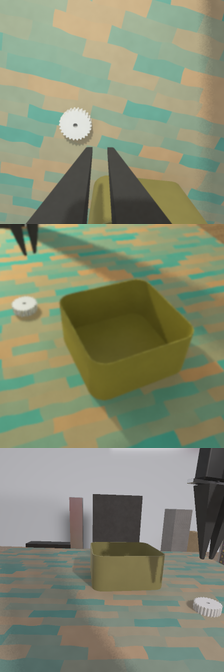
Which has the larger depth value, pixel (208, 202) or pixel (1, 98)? pixel (208, 202)
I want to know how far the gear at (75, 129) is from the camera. about 22.9 cm
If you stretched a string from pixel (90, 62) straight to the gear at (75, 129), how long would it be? about 10.9 cm
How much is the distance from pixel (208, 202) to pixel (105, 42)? about 39.1 cm
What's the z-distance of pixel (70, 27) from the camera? about 20.3 cm
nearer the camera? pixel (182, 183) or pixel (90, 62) pixel (90, 62)
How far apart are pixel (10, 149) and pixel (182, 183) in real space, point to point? about 34.3 cm
